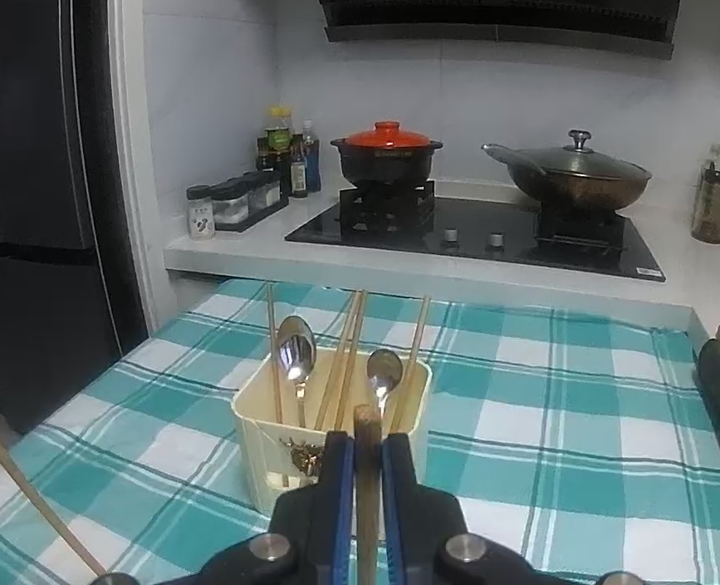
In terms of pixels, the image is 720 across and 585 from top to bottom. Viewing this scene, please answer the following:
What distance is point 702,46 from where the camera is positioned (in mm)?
984

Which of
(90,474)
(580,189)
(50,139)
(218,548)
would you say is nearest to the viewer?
(218,548)

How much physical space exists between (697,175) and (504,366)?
0.917 meters

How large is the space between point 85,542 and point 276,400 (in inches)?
9.81

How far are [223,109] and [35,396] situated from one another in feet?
3.613

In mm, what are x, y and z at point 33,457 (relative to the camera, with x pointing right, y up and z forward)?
(-404, -200, 513)

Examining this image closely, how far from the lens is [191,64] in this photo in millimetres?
1022

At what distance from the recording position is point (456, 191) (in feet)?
4.443

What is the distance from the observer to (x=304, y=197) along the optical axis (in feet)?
4.496

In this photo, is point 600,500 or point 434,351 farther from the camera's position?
point 434,351

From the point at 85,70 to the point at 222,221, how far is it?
18.03 inches

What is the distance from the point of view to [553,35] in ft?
3.633

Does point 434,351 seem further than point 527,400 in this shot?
Yes

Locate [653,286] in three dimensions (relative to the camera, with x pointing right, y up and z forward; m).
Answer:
(0.519, 0.015, 0.799)

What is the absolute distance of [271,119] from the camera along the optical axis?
1.365 meters

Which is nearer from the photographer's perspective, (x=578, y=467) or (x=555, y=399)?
(x=578, y=467)

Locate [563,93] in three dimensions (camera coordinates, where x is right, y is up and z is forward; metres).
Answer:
(0.524, 0.518, 1.177)

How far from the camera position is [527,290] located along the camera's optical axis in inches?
32.15

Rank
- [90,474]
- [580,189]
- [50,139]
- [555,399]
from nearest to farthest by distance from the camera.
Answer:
1. [90,474]
2. [555,399]
3. [580,189]
4. [50,139]

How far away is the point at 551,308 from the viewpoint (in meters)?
0.814

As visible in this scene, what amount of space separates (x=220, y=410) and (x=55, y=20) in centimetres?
91.1

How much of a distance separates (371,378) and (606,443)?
0.294m

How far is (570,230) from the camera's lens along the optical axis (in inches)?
39.12
